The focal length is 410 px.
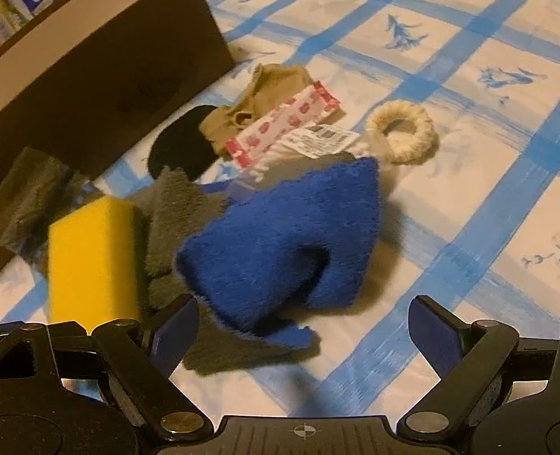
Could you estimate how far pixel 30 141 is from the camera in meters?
0.31

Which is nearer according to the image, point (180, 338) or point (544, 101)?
point (180, 338)

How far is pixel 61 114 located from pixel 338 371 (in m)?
0.30

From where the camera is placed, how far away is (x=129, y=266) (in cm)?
24.4

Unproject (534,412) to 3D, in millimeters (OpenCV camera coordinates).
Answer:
(41, 31, 55)

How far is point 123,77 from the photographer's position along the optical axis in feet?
1.10

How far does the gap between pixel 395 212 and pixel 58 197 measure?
0.912 feet

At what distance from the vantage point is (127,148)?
38.3cm

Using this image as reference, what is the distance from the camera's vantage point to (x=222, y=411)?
22.3 centimetres

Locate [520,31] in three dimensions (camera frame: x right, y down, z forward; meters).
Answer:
(0.217, -0.176, 0.303)

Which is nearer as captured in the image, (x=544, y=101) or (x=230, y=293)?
(x=230, y=293)

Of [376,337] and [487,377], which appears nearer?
[487,377]

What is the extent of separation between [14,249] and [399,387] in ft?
1.07

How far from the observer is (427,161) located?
0.27 m

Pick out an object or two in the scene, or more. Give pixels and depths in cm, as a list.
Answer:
- blue fuzzy cloth [288,245]: 20.5 cm
- cream scrunchie [403,130]: 27.1 cm

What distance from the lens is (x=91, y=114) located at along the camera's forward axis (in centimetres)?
33.9

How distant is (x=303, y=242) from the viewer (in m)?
0.20

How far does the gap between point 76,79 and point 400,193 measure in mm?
277
